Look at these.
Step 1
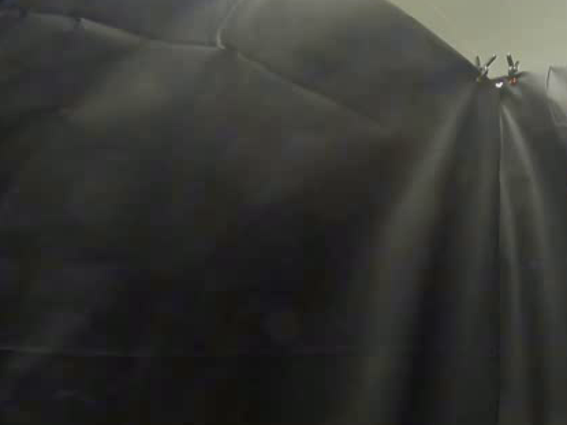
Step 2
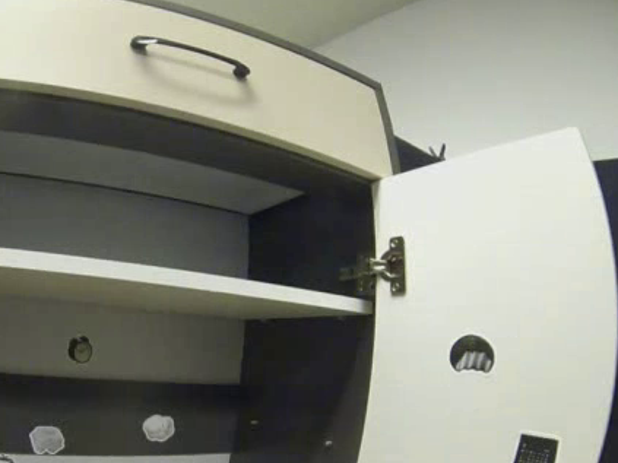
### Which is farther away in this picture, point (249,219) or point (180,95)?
Point (249,219)

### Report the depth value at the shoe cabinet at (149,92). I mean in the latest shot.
38 cm

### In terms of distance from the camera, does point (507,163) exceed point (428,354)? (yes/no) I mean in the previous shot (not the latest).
Yes

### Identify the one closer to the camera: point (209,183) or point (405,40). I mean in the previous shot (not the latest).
Point (209,183)

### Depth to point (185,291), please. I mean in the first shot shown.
46 cm

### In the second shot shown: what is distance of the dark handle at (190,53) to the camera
42 cm

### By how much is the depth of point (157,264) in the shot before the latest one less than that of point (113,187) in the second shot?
16 cm

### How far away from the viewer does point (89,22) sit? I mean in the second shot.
37 cm

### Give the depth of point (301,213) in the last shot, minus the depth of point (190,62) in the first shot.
15 cm

